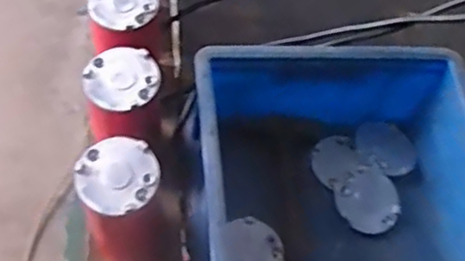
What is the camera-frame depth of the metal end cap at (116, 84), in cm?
64.4
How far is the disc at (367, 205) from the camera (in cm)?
73.6
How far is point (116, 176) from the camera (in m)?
0.578
